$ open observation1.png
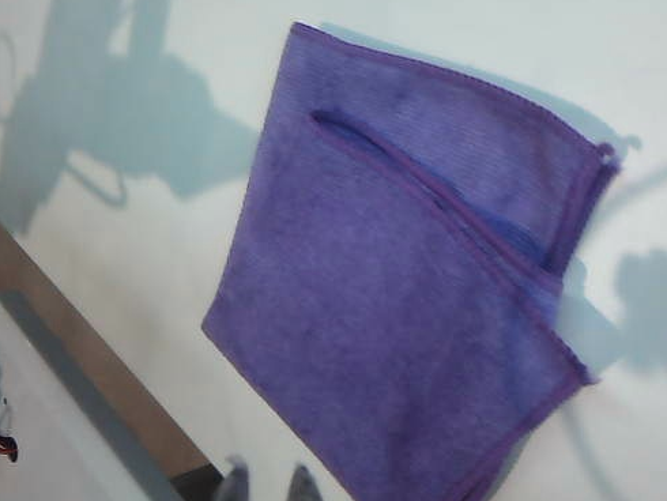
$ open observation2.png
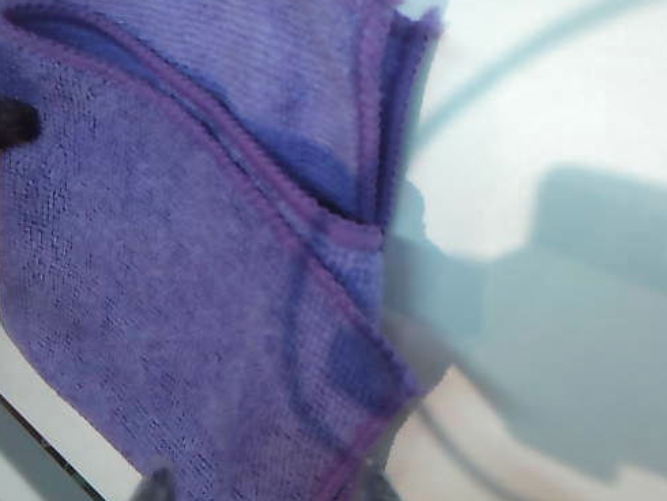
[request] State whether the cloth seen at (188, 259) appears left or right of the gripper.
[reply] That's left.
